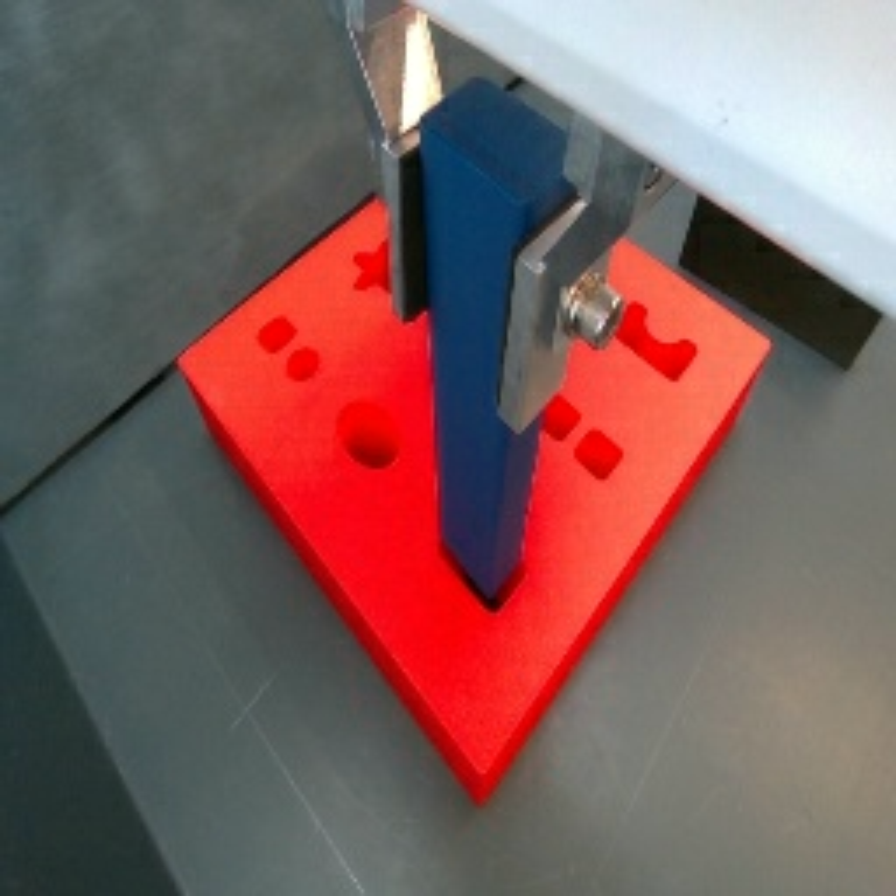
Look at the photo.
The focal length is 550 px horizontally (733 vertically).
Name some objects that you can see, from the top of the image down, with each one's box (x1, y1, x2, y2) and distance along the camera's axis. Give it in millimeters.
- black block: [682, 200, 882, 368]; 366 mm
- red board with holes: [178, 203, 766, 802]; 285 mm

